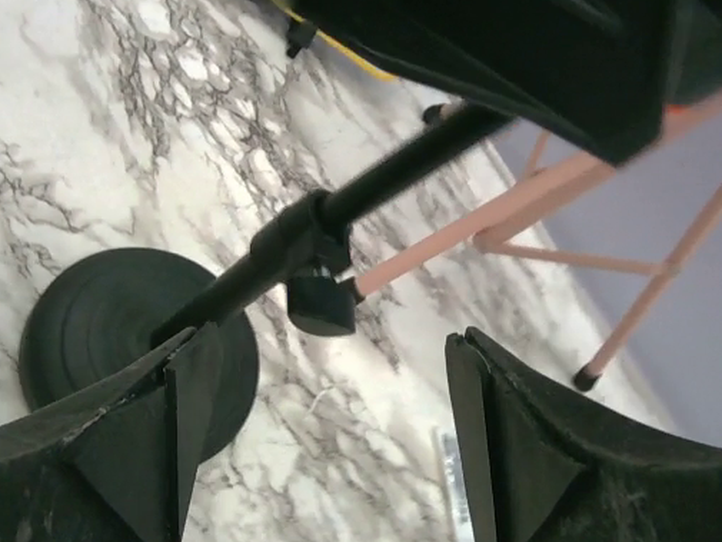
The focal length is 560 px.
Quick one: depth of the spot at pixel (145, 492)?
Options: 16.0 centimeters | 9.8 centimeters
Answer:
9.8 centimeters
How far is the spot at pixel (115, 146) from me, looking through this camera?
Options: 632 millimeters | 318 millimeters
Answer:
318 millimeters
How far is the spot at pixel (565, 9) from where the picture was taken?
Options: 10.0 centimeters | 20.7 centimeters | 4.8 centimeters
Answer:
10.0 centimeters
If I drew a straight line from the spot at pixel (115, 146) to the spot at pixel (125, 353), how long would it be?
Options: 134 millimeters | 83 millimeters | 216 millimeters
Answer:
134 millimeters
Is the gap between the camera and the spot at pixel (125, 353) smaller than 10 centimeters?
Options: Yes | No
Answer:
No
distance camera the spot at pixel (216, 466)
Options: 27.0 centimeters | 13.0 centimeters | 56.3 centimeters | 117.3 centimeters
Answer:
27.0 centimeters
